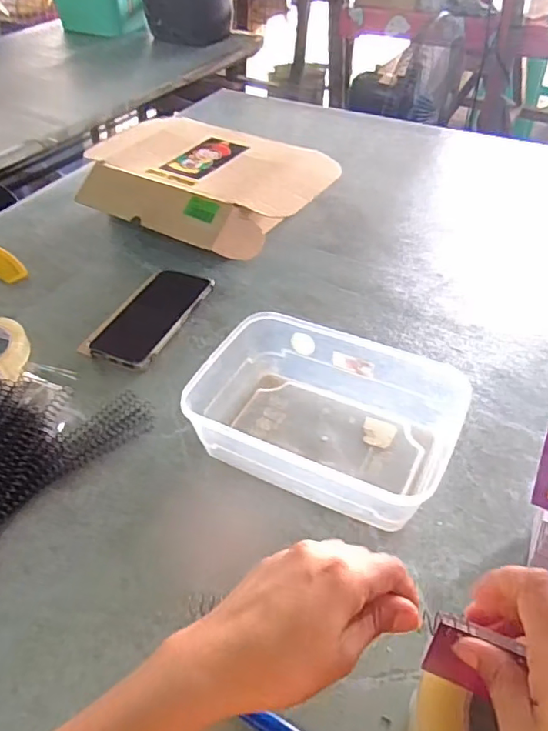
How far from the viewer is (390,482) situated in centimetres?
50.5

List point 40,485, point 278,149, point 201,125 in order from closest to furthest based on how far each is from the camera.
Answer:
point 40,485 < point 278,149 < point 201,125

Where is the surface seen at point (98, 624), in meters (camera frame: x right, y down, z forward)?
(-0.132, 0.195, 0.425)

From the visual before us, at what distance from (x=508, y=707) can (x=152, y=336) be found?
0.514 metres

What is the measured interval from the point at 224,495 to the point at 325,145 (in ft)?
2.561

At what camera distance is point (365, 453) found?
53.2cm

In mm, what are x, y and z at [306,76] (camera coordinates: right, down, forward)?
(144, -1274, 2487)

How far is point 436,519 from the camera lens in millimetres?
489

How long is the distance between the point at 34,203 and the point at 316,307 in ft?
1.780

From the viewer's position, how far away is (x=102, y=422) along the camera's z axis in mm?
578

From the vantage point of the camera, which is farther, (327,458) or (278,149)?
(278,149)

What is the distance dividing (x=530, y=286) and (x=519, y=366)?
0.161 metres

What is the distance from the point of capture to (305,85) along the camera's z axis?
2.463m

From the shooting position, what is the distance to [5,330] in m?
0.667

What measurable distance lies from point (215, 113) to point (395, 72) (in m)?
0.624

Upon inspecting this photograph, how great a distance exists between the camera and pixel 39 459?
0.523 meters

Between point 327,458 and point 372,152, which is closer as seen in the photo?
point 327,458

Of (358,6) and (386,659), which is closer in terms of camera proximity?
(386,659)

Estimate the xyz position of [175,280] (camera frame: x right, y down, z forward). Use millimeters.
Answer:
(-129, -112, 740)

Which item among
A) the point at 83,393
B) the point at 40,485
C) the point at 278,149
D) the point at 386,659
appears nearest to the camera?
the point at 386,659

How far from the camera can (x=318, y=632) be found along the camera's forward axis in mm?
252

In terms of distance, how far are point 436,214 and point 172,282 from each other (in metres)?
0.431

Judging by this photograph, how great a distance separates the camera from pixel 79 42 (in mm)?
2460
